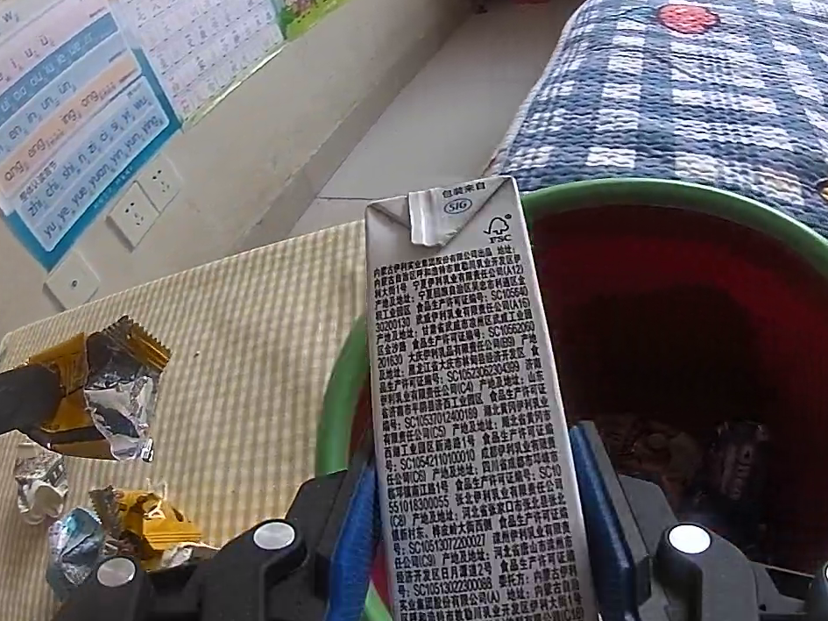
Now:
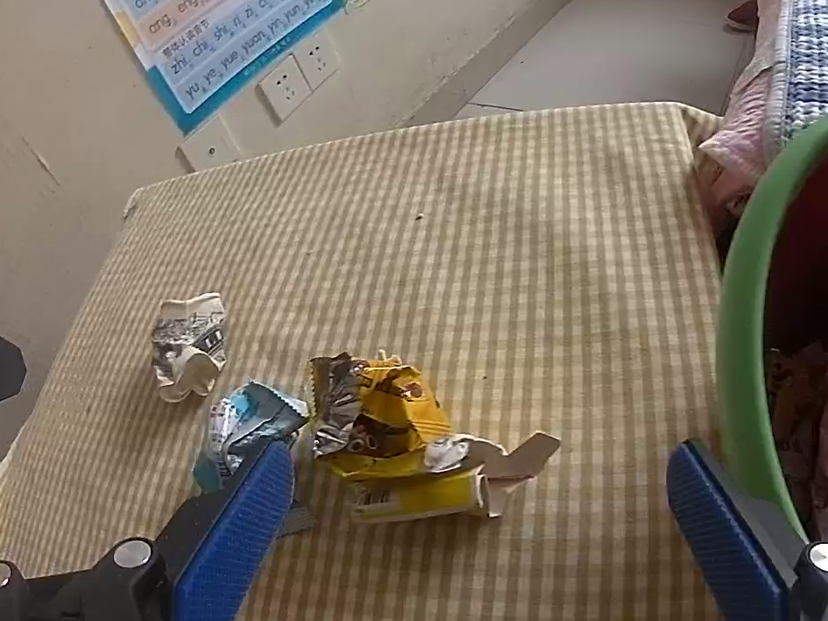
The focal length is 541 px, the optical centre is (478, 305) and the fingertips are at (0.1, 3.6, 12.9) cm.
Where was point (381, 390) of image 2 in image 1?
[134, 511]
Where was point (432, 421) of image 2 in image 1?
[172, 532]
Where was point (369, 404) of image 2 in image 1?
[130, 522]
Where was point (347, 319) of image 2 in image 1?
[145, 449]
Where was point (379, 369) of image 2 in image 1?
[131, 496]
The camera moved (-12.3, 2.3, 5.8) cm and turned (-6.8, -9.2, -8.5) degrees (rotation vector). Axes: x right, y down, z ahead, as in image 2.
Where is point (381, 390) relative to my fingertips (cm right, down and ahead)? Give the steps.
In image 1: (134, 511)
Lens distortion: too large to triangulate
Depth by eye ≈ 22.4 cm
Right of the camera = (x - centre x) · depth / focal length = (381 - 478) · 22.4 / 541 = -4.0 cm
Down from the camera = (y - centre y) · depth / focal length = (390 - 305) · 22.4 / 541 = 3.5 cm
From the fingertips = (right, down, depth) - fingertips = (-4.0, 3.5, 22.4) - (0.1, 3.6, 12.9) = (-4.1, -0.1, 9.5) cm
Would the fingertips close on that exact spot? no
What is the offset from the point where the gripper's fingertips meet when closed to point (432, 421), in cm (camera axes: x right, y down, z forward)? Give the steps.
In image 1: (172, 532)
Lens distortion: too large to triangulate
Depth by eye ≈ 21.9 cm
Right of the camera = (x - centre x) · depth / focal length = (432 - 478) · 21.9 / 541 = -1.9 cm
Down from the camera = (y - centre y) · depth / focal length = (421 - 305) · 21.9 / 541 = 4.7 cm
From the fingertips = (right, down, depth) - fingertips = (-1.9, 4.7, 21.9) - (0.1, 3.6, 12.9) = (-2.0, 1.1, 9.0) cm
Would the fingertips close on that exact spot? no
